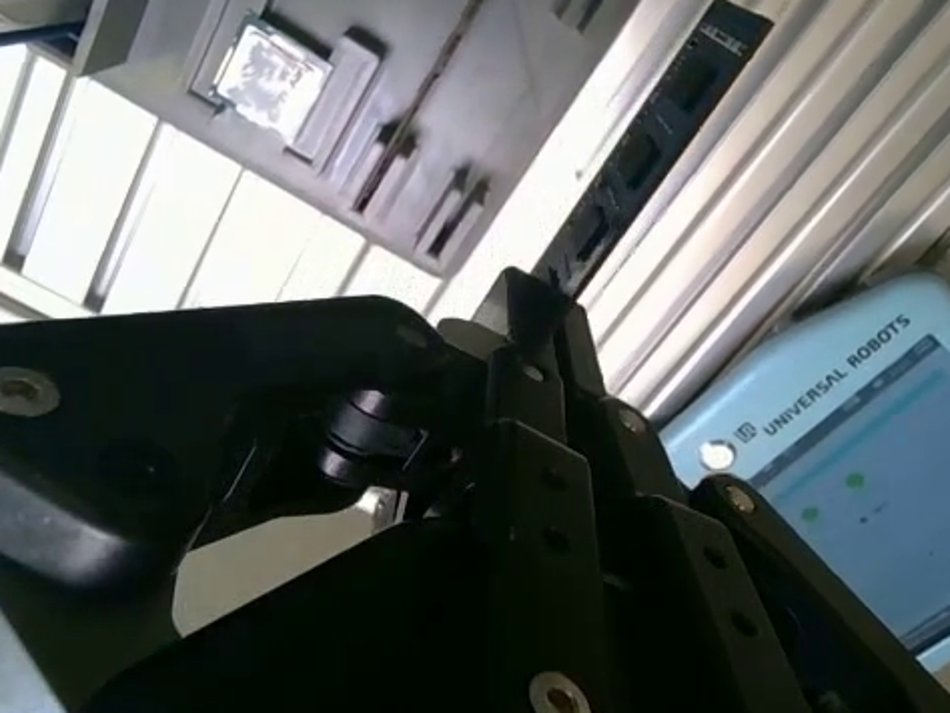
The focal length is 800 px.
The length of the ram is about 0.060 meters.
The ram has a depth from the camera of 0.146 meters.
